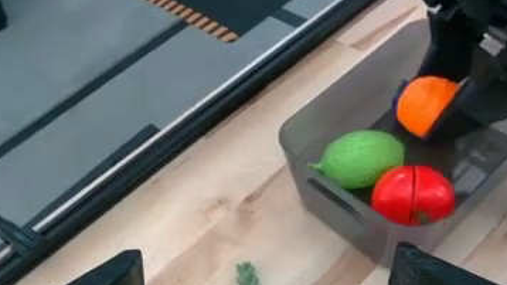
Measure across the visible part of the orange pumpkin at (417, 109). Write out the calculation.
True span ≈ 4.7 cm
Edges: (405, 127), (440, 77)
Apparent span = sqrt((440 - 405)^2 + (127 - 77)^2) = 61 px
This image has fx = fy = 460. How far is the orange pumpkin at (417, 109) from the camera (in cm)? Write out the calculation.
Depth = focal length * true span / apparent span = 460 * 4.7 / 61 = 35.4 cm
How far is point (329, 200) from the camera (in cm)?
35.2
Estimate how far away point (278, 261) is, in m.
0.39
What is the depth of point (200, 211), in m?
0.44
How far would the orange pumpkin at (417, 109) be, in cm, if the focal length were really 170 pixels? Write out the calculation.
Depth = focal length * true span / apparent span = 170 * 4.7 / 61 = 13.1 cm
